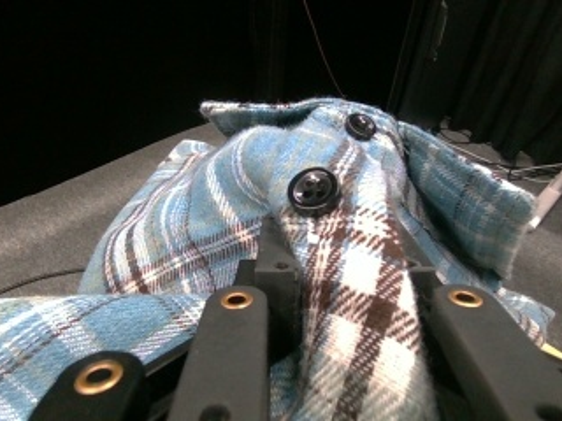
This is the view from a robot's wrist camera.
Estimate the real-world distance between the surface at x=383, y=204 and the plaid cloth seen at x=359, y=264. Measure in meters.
about 0.02 m
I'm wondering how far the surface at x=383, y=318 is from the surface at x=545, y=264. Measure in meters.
about 1.61 m
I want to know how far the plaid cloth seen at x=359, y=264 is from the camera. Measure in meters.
about 0.08 m
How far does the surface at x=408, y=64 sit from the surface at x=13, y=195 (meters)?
about 1.42 m
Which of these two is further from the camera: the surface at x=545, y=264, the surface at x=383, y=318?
the surface at x=545, y=264
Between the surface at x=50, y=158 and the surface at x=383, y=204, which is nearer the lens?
the surface at x=383, y=204
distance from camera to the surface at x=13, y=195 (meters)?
about 1.26 m
